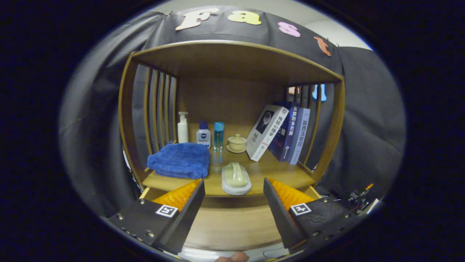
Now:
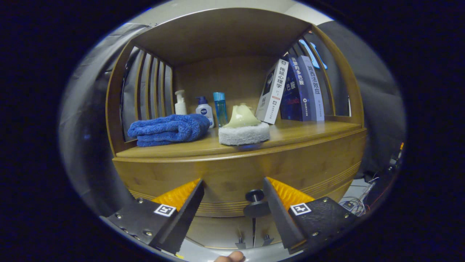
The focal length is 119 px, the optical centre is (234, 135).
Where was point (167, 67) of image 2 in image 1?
[172, 79]
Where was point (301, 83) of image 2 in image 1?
[290, 133]
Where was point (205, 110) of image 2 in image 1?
[204, 135]
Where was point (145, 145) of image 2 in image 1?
[163, 175]
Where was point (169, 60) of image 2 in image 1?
[174, 72]
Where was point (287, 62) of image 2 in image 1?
[287, 111]
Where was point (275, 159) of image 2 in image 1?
[249, 202]
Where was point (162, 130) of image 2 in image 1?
[181, 172]
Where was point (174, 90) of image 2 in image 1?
[176, 103]
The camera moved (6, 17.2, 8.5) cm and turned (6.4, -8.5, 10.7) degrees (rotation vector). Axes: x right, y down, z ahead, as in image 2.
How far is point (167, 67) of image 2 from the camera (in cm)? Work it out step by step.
Match in image 1: (172, 79)
Lens distortion: too large to triangulate
Depth: about 38.6 cm
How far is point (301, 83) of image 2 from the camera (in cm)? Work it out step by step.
Match in image 1: (290, 133)
Lens distortion: too large to triangulate
Depth: about 28.6 cm
